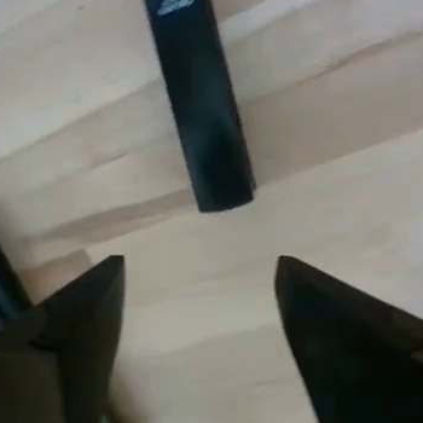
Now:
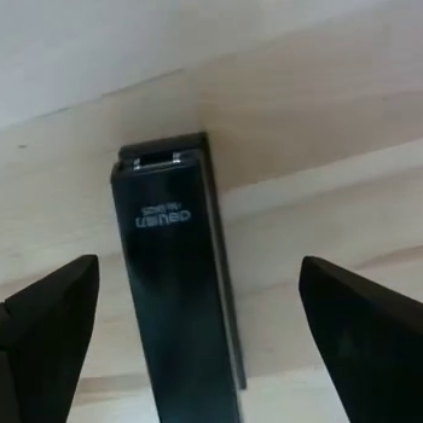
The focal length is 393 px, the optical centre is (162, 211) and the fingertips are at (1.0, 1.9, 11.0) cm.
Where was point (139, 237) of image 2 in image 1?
[163, 27]
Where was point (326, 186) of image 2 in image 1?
[298, 5]
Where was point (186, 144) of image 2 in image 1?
out of view
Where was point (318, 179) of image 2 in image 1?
out of view
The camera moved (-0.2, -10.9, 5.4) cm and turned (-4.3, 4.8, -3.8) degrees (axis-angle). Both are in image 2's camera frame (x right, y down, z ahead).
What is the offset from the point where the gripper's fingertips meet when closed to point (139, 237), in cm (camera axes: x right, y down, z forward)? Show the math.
Match in image 1: (163, 27)
Lens distortion: small
With the camera's turn undone = (163, 27) rotated by (4.3, -4.8, 3.8) degrees = (143, -11)
Parallax in y = -11 − 237 = -248 px
Pixels from centre = -11 − 211 = -222 px
Depth = (focal length × move down − pixels from centre × move ahead) ÷ parallax = (393 × (-10.9) − (-222) × 5.4) ÷ (-248) = (-4283.7 − (-1198.8)) ÷ (-248) = -3084.9 ÷ (-248) = 12.4 cm
Right of the camera = (x − centre x) × depth ÷ focal length = (139 − 162) × 12.4 ÷ 393 = -0.7 cm
Down from the camera = (y − centre y) × depth ÷ focal length = (237 − 211) × 12.4 ÷ 393 = 0.8 cm
Offset = (right, down, depth) − fingertips = (-0.7, 0.8, 12.4) − (1.0, 1.9, 11.0) = (-1.7, -1.1, 1.4) cm
Is that point where the fingertips would close? no
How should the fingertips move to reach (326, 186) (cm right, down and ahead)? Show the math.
Match in image 1: (298, 5)
Lens distortion: small
With the camera's turn undone = (298, 5) rotated by (4.3, -4.8, 3.8) degrees = (281, -19)
Parallax in y = -19 − 186 = -205 px
Pixels from centre = -19 − 211 = -230 px
Depth = (focal length × move down − pixels from centre × move ahead) ÷ parallax = (393 × (-10.9) − (-230) × 5.4) ÷ (-205) = (-4283.7 − (-1242)) ÷ (-205) = -3041.7 ÷ (-205) = 14.8 cm
Right of the camera = (x − centre x) × depth ÷ focal length = (326 − 162) × 14.8 ÷ 393 = 6.2 cm
Down from the camera = (y − centre y) × depth ÷ focal length = (186 − 211) × 14.8 ÷ 393 = -0.9 cm
Offset = (right, down, depth) − fingertips = (6.2, -0.9, 14.8) − (1.0, 1.9, 11.0) = (5.2, -2.8, 3.8) cm
Is that point where the fingertips would close? no
